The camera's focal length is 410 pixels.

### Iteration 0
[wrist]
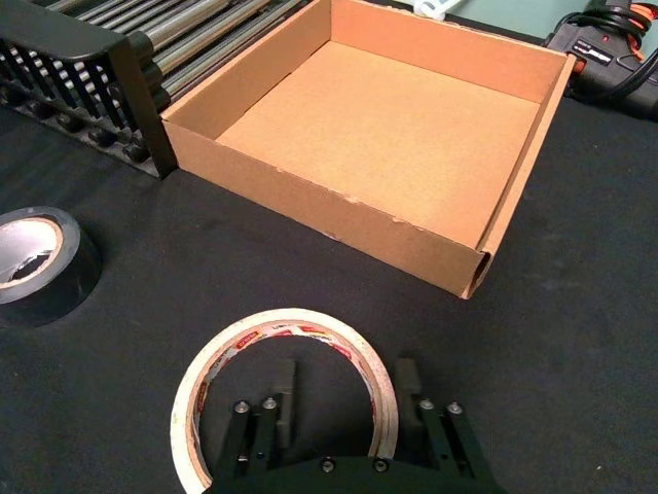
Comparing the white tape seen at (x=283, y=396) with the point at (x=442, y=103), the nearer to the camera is the white tape seen at (x=283, y=396).
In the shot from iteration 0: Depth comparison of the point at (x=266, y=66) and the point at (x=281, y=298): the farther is the point at (x=266, y=66).
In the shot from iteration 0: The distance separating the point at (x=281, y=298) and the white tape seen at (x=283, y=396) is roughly 5.7 centimeters.

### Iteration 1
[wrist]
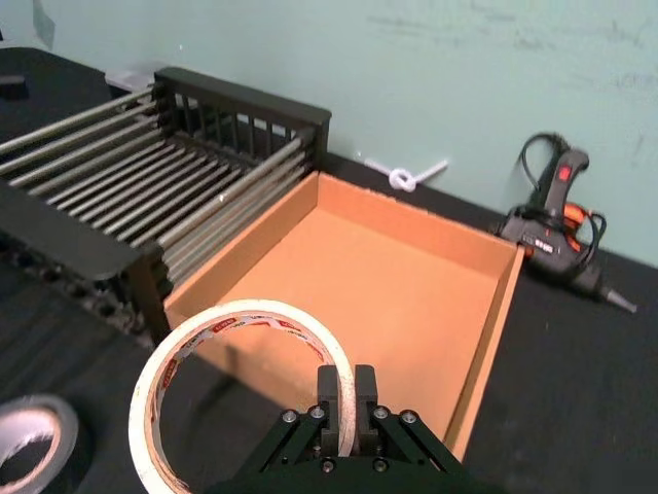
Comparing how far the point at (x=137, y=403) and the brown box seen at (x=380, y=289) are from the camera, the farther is the brown box seen at (x=380, y=289).

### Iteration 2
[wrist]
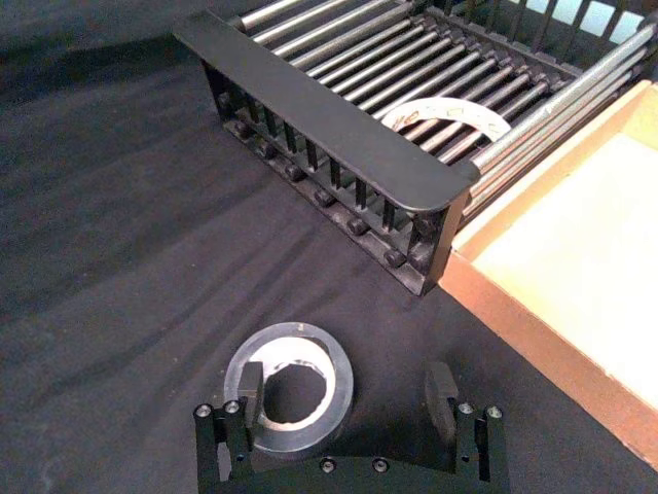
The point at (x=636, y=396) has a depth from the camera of 16.0 centimeters.
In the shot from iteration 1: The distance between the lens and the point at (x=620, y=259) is 38.6 centimeters.

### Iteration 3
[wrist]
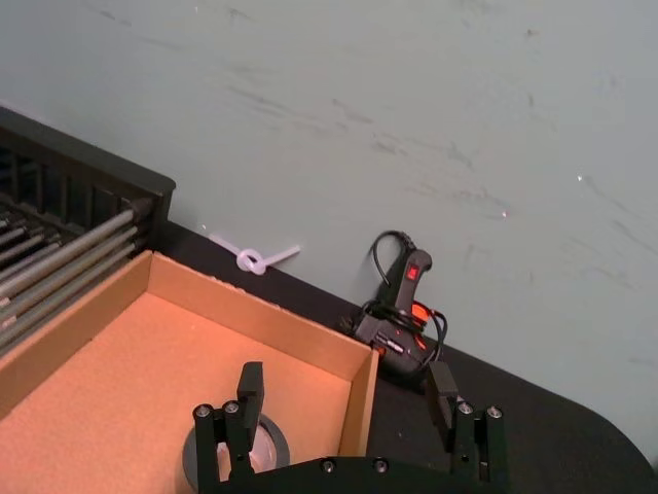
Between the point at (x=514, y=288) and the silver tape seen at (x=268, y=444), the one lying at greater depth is the point at (x=514, y=288).
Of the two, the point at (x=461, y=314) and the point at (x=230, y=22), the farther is the point at (x=461, y=314).
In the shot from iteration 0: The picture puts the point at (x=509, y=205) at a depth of 19.3 centimeters.
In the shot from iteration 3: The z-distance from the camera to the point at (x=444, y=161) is 34.1 centimeters.
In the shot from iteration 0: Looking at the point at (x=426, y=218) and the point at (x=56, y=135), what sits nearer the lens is the point at (x=426, y=218).
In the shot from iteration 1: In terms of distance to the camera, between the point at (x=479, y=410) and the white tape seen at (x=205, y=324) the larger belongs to the point at (x=479, y=410).
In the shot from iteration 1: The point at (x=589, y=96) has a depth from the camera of 33.1 centimeters.
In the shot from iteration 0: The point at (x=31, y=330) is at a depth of 19.6 centimeters.
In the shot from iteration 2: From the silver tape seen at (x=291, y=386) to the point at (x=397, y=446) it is 5.9 centimeters.
